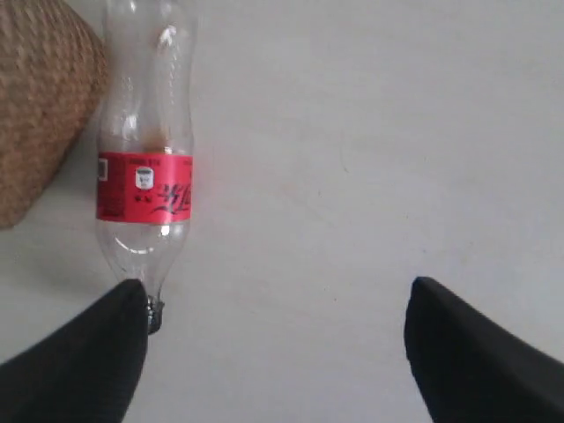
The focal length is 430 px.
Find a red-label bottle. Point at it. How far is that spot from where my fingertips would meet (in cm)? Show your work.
Where the fingertips would meet: pixel (278, 309), depth ≈ 12.0 cm
Red-label bottle: pixel (145, 181), depth ≈ 27.5 cm
Forward = object depth - fingertip depth = 27.5 - 12.0 = 15.5 cm
Right of the fingertips ≈ -8.5 cm
Down from the fingertips ≈ -4.0 cm
Total distance = √(forward² + right² + down²) = √(15.5² + (-8.5)² + (-4.0)²) = 18.1 cm
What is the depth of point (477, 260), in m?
0.341
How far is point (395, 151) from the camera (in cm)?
33.5
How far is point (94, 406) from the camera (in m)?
0.085
